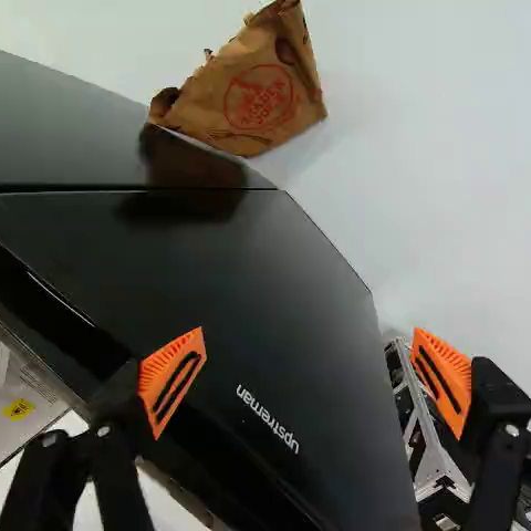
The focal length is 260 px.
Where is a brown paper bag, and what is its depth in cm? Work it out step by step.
Location: (253, 96)
Opposite edges: (181, 132), (312, 50)
Apparent size = sqrt((312 - 181)^2 + (132 - 50)^2) = 155 px
Physical size: about 35.6 cm
Depth = focal length * physical size / apparent size = 260 * 35.6 / 155 = 59.7 cm
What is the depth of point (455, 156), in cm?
77.7
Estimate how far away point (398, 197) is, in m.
0.836
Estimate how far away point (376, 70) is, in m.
0.746
